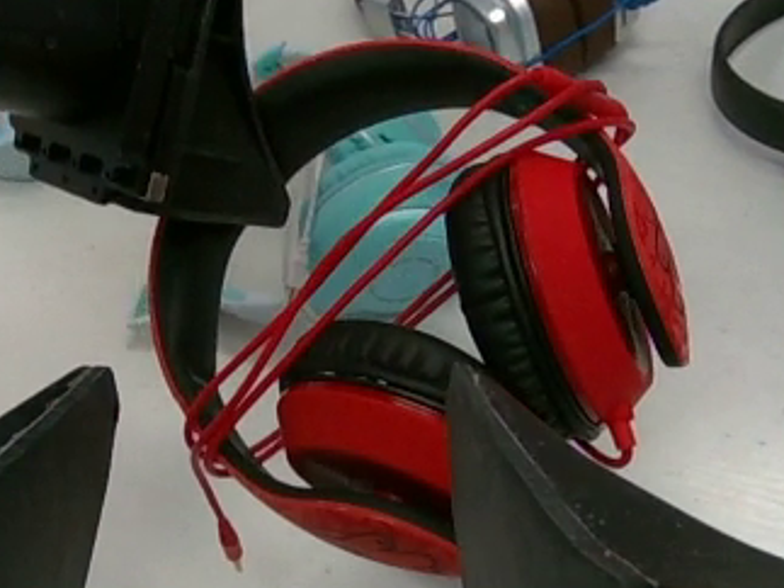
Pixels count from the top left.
**Question:** How far in front of the tool tip does the red ear cup near <549, 309> sit along the approach axis, ignoring sideways offset?
**Answer:** 69 mm

**Question:** How far is the red headphones near <561, 251> from where the fingertips are?
**Answer:** 123 mm

**Question:** For alignment with the red ear cup near <549, 309>, what lateral step should the arm take?
**Answer:** right by 66 mm

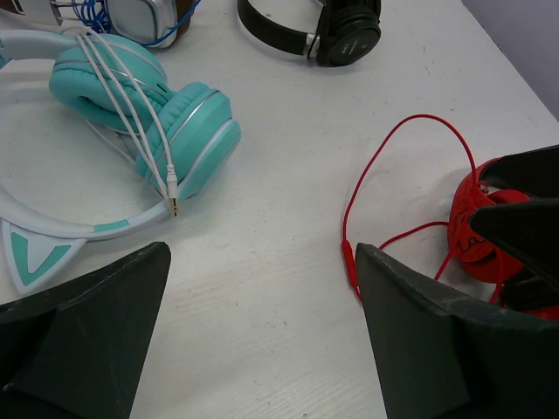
**Question:** How far in front of the tool tip does the black headphones near <348, 30> sit along the approach axis, ignoring sideways offset?
**Answer:** 304 mm

**Question:** For alignment with the black headphones near <348, 30>, what lateral step should the arm take?
**Answer:** right by 84 mm

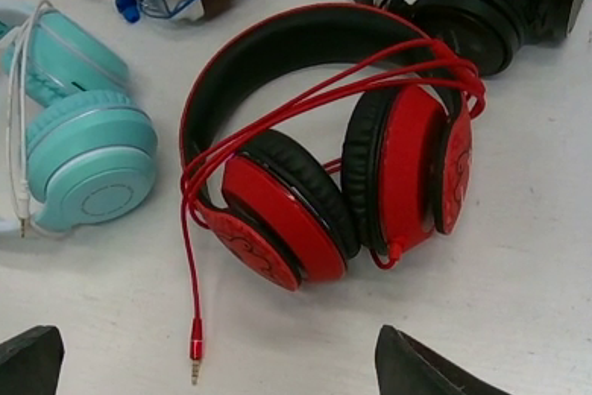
**Question:** How far in front of the tool tip does the headband near <324, 34> sit along the approach axis, ignoring sideways offset?
**Answer:** 277 mm

**Question:** For alignment with the red ear cup near <277, 186>, what lateral step should the arm take?
**Answer:** right by 22 mm

